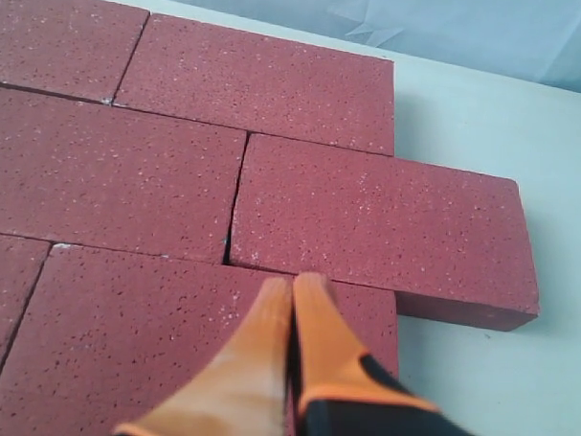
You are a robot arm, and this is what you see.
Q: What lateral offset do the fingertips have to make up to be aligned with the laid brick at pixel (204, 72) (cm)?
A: 7.7 centimeters left
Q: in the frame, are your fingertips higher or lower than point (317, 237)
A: lower
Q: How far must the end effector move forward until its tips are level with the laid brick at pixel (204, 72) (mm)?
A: 323 millimeters
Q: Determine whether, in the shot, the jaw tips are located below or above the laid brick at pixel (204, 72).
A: below
